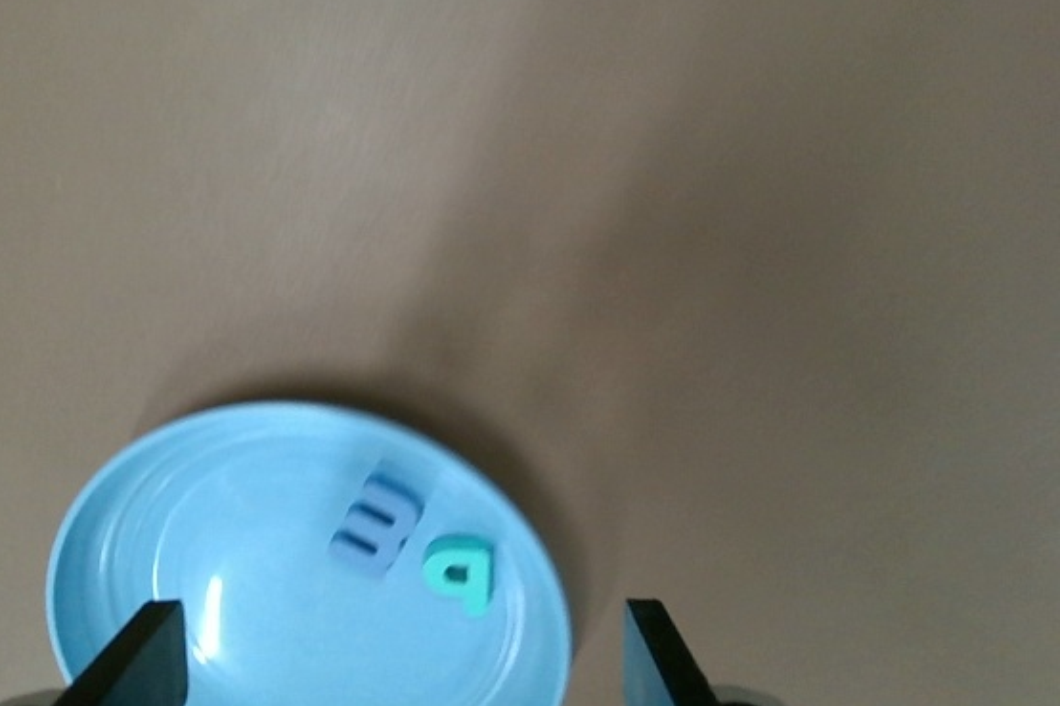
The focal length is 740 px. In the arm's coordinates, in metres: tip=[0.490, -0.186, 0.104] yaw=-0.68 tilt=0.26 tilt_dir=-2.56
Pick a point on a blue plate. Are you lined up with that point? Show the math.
Blue plate: at (201, 634)
Where the gripper would land: (440, 446)
Error right in the picture ≈ -0.100 m
Error up in the picture ≈ -0.096 m
Picture right, in the arm's axes = (cos(yaw), sin(yaw)) = (cos(-0.68), sin(-0.68)) = (0.778, -0.629)
Picture up, in the arm's axes = (-sin(yaw), cos(yaw)) = (0.629, 0.778)
Move = error right × picture right + error up × picture up = -0.100 × (0.778, -0.629) + (-0.096) × (0.629, 0.778) = (-0.138, -0.012) m
New position = tip + move = (0.490, -0.186) + (-0.138, -0.012) = (0.352, -0.198) m
Length of the move = √((-0.138)² + (-0.012)²) = 0.139 m
Lined up (within 0.02 m)? 0.139 ≥ 0.02, so no
